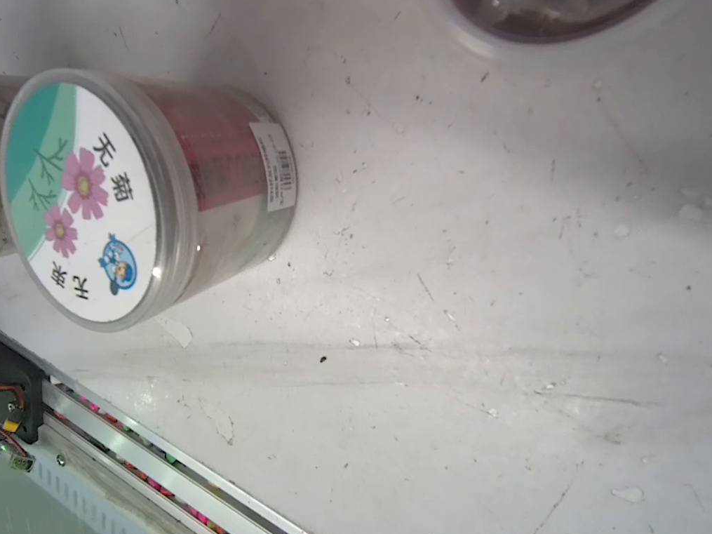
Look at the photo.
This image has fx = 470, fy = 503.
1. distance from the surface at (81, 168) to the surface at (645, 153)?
18.3 centimeters
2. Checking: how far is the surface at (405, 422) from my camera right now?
22.4 centimeters
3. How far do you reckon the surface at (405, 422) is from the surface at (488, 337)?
5.6 centimeters
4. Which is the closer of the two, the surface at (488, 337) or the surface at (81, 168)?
the surface at (81, 168)
